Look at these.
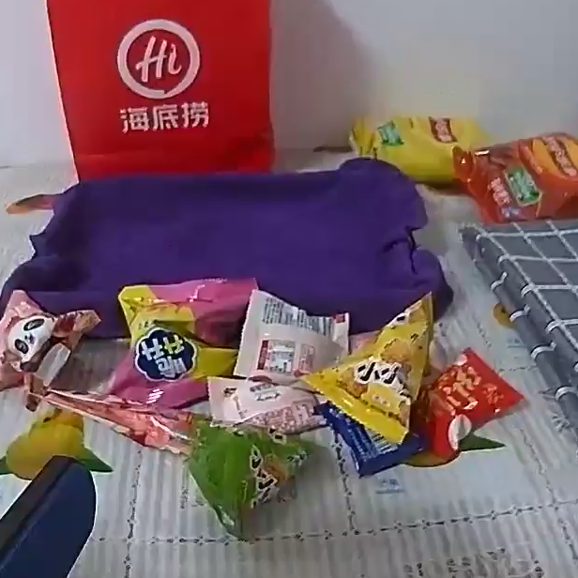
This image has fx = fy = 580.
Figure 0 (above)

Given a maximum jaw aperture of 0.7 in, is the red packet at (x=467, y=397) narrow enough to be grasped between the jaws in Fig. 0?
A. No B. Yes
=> A.
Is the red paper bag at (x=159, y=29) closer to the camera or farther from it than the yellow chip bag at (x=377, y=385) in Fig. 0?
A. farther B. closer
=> A.
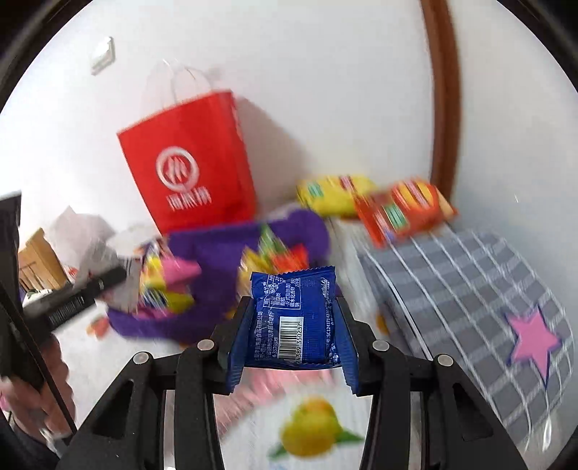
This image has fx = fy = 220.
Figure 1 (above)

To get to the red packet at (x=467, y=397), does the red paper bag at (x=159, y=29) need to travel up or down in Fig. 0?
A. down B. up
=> A.
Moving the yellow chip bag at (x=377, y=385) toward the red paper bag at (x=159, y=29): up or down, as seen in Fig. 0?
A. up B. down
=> A.
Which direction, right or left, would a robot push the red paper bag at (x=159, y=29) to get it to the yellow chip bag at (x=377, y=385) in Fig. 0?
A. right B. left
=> A.
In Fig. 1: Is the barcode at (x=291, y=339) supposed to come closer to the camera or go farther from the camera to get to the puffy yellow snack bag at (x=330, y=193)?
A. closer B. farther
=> B.
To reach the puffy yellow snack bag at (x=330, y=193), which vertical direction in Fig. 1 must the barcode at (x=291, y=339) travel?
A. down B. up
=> B.
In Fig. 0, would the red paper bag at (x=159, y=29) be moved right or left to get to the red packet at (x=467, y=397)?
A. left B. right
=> B.
